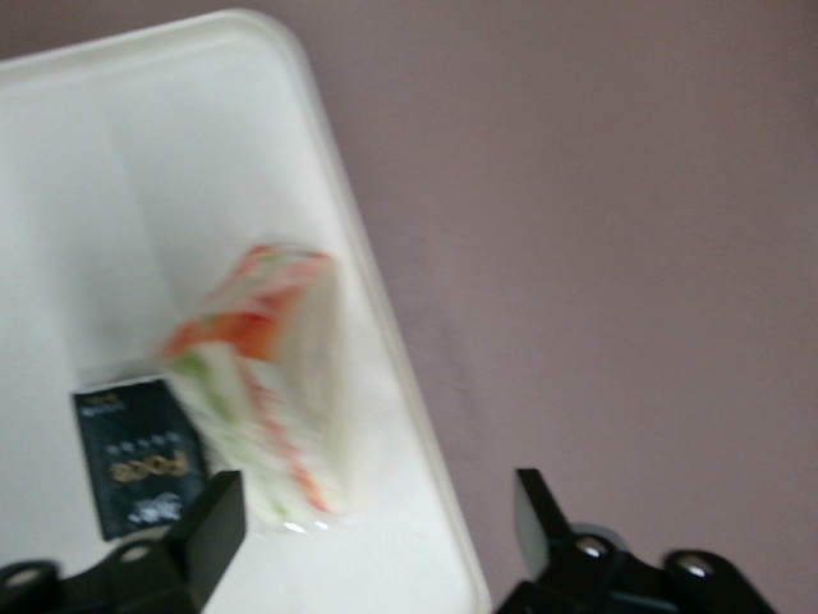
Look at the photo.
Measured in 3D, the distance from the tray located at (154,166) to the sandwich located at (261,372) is 14.2 centimetres.
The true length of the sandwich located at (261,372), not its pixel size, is 14.2 centimetres.
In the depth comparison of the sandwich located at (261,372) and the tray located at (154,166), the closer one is the sandwich.
